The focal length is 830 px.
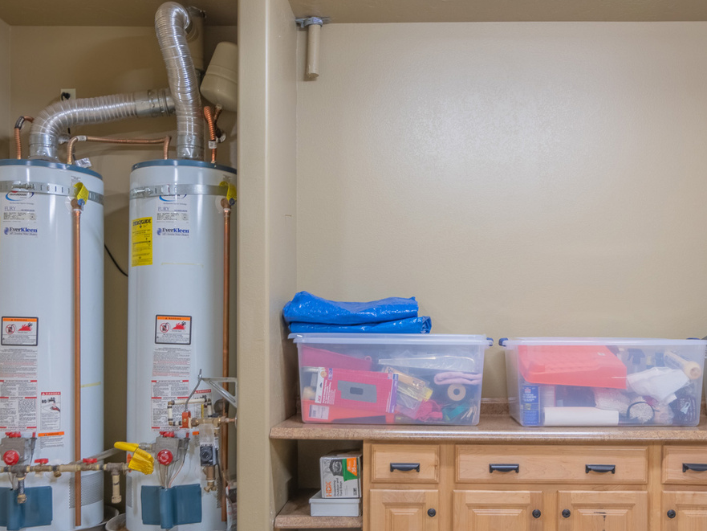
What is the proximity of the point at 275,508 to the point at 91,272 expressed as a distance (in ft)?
4.18

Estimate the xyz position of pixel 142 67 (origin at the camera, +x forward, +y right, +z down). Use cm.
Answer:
(410, -100, -94)

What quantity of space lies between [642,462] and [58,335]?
2.38 m

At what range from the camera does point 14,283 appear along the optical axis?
3.39m

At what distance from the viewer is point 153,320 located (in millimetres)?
3379

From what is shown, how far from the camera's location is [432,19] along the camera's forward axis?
3.97 meters

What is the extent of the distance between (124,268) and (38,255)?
24.5 inches

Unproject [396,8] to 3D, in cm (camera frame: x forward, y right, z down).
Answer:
(384, 20, -116)

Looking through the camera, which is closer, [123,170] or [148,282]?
[148,282]

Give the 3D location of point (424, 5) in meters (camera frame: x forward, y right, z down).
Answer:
(3.79, 0.32, -1.16)

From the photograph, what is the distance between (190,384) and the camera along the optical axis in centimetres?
337

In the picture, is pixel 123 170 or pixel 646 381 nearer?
pixel 646 381

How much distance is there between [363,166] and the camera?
157 inches

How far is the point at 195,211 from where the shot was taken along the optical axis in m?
3.40

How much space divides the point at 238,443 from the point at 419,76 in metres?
1.92

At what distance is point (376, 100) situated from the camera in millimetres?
3992

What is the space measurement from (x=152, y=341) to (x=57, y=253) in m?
0.53

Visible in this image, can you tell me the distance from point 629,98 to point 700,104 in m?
0.33

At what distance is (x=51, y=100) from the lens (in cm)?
411

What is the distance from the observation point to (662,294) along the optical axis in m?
3.84

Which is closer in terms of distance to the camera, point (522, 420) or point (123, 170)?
point (522, 420)
